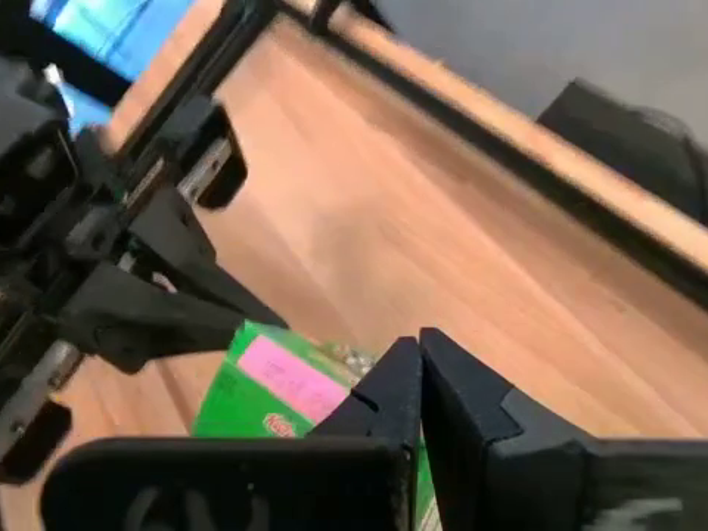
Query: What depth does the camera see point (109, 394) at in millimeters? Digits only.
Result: 593
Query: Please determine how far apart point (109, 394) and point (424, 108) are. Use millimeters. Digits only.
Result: 499
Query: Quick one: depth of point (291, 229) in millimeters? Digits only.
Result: 510
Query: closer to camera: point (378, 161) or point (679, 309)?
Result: point (679, 309)
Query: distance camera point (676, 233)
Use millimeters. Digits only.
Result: 316
